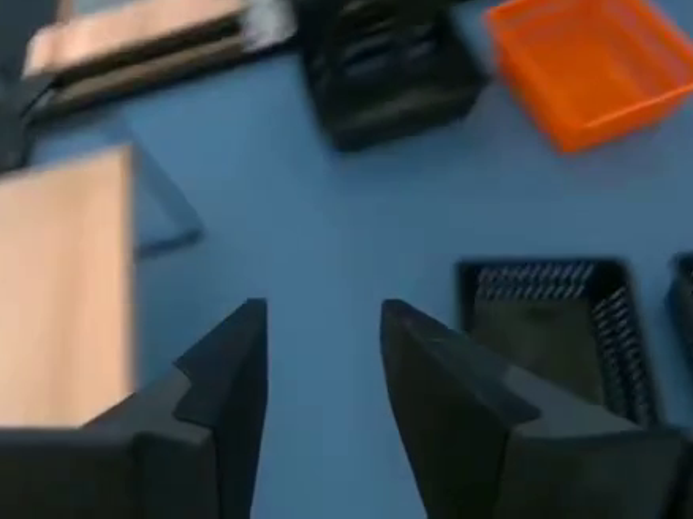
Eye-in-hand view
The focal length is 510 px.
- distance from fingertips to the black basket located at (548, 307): 34.5 centimetres
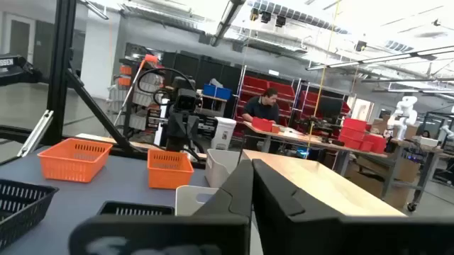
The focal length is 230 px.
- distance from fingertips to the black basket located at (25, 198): 44.0 centimetres
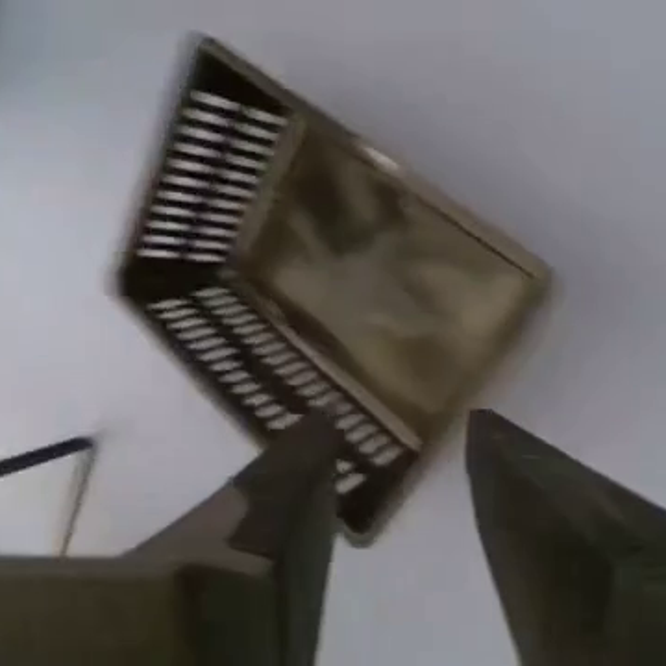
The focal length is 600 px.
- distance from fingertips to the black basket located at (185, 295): 18.8 centimetres
